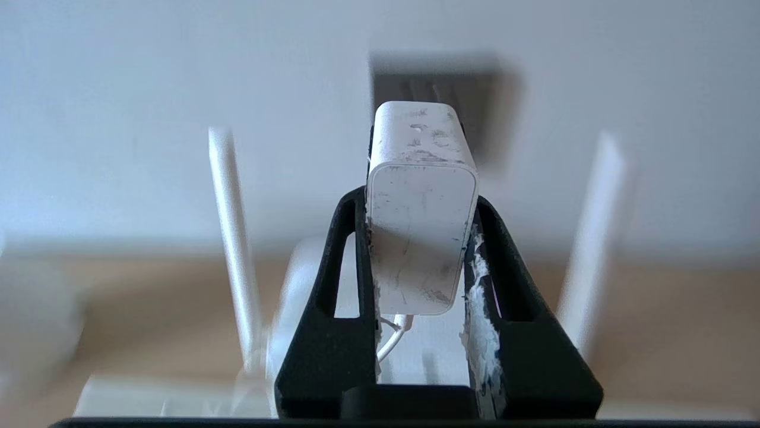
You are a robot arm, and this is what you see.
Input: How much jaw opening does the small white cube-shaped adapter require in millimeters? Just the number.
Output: 31
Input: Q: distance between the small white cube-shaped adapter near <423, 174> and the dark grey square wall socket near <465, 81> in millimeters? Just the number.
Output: 211
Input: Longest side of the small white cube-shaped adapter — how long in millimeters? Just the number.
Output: 73
